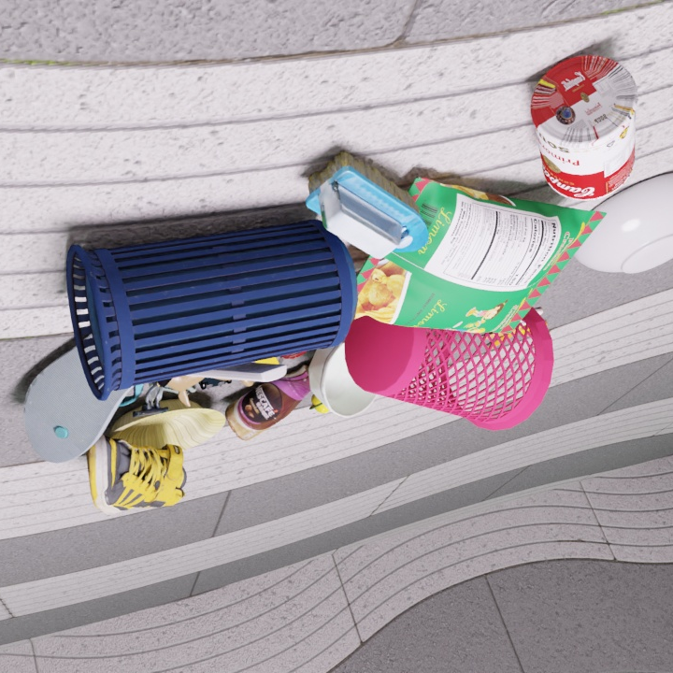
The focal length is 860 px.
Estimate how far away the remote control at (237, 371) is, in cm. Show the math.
Edge pixels: (188, 374), (285, 374)
True span across the line of sight ≈ 9.7 cm
Span in the image = 285 − 188 = 97 px
Depth = focal length × true span ÷ span in the image = 860 × 9.7 ÷ 97 = 86.0 cm
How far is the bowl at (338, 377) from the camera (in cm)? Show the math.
Edge pixels: (317, 350), (357, 414)
True span across the line of sight ≈ 10.2 cm
Span in the image = √((357 − 317)² + (414 − 350)²) = 75 px
Depth = focal length × true span ÷ span in the image = 860 × 10.2 ÷ 75 = 117.0 cm
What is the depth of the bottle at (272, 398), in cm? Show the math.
Edge pixels: (229, 426), (308, 373)
True span across the line of sight ≈ 13.5 cm
Span in the image = √((308 − 229)² + (426 − 373)²) = 95 px
Depth = focal length × true span ÷ span in the image = 860 × 13.5 ÷ 95 = 122.2 cm
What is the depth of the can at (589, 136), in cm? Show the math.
Edge pixels: (583, 54), (583, 199)
True span across the line of sight ≈ 13.2 cm
Span in the image = 199 − 54 = 145 px
Depth = focal length × true span ÷ span in the image = 860 × 13.2 ÷ 145 = 78.3 cm
